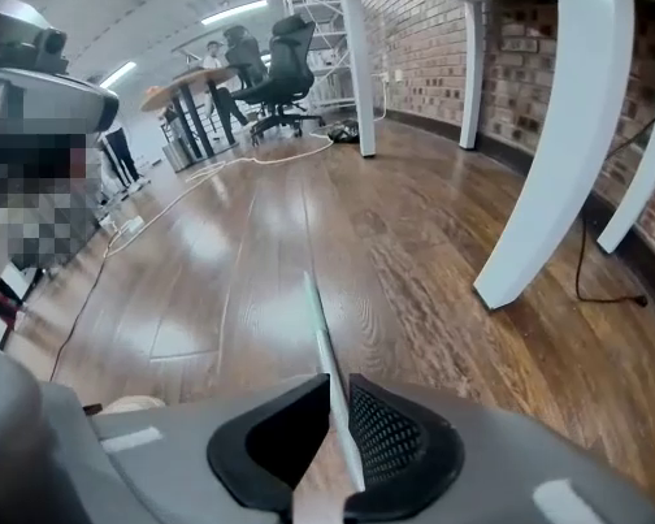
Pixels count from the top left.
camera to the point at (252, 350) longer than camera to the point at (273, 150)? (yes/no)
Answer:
No.
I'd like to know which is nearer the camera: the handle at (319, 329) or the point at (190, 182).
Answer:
handle at (319, 329)
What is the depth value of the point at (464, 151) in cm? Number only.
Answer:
73.8
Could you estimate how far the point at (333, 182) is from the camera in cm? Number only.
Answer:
61.3
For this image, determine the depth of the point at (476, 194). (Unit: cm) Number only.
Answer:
45.8
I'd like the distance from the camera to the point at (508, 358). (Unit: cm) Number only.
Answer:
17.6
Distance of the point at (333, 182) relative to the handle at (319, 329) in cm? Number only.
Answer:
49.6
